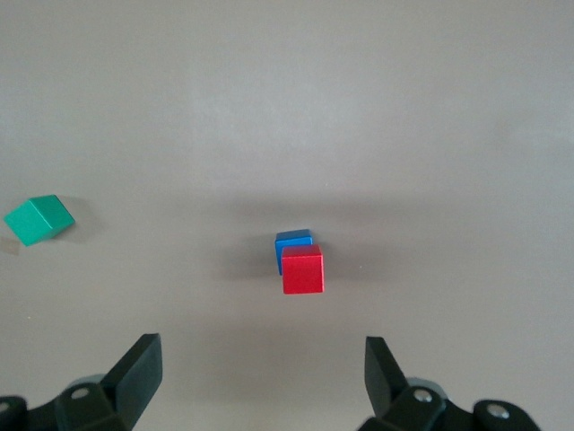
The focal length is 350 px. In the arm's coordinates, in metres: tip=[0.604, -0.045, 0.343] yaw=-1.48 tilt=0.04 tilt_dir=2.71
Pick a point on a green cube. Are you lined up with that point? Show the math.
Green cube: pixel (40, 217)
Where the gripper would land: (283, 223)
Offset right in the image ≈ -0.323 m
Offset up in the image ≈ 0.018 m
Image right, in the arm's axes = (cos(yaw), sin(yaw)) = (cos(-1.48), sin(-1.48)) = (0.091, -0.996)
Image up, in the arm's axes = (-sin(yaw), cos(yaw)) = (0.996, 0.091)
Move = offset right · image right + offset up · image up = -0.323 · (0.091, -0.996) + 0.018 · (0.996, 0.091) = (-0.011, 0.323) m
Target = tip + move = (0.604, -0.045) + (-0.011, 0.323) = (0.593, 0.278) m
Distance to move = √((-0.011)² + 0.323²) = 0.323 m
Lined up (within 0.02 m)? 0.323 ≥ 0.02, so no
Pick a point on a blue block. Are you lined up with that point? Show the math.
Blue block: pixel (301, 237)
Where the gripper would land: (283, 223)
Offset right in the image ≈ 0.025 m
Offset up in the image ≈ -0.012 m
Image right, in the arm's axes = (cos(yaw), sin(yaw)) = (cos(-1.48), sin(-1.48)) = (0.091, -0.996)
Image up, in the arm's axes = (-sin(yaw), cos(yaw)) = (0.996, 0.091)
Move = offset right · image right + offset up · image up = 0.025 · (0.091, -0.996) + (-0.012) · (0.996, 0.091) = (-0.010, -0.026) m
Target = tip + move = (0.604, -0.045) + (-0.010, -0.026) = (0.594, -0.071) m
Distance to move = √((-0.010)² + (-0.026)²) = 0.028 m
Lined up (within 0.02 m)? 0.028 ≥ 0.02, so no
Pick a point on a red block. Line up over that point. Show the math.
Red block: pixel (301, 260)
Where the gripper would land: (283, 223)
Offset right in the image ≈ 0.024 m
Offset up in the image ≈ -0.028 m
Image right, in the arm's axes = (cos(yaw), sin(yaw)) = (cos(-1.48), sin(-1.48)) = (0.091, -0.996)
Image up, in the arm's axes = (-sin(yaw), cos(yaw)) = (0.996, 0.091)
Move = offset right · image right + offset up · image up = 0.024 · (0.091, -0.996) + (-0.028) · (0.996, 0.091) = (-0.026, -0.026) m
Target = tip + move = (0.604, -0.045) + (-0.026, -0.026) = (0.578, -0.071) m
Distance to move = √((-0.026)² + (-0.026)²) = 0.037 m
Lined up to begin with (within 0.02 m)? 0.037 ≥ 0.02, so no
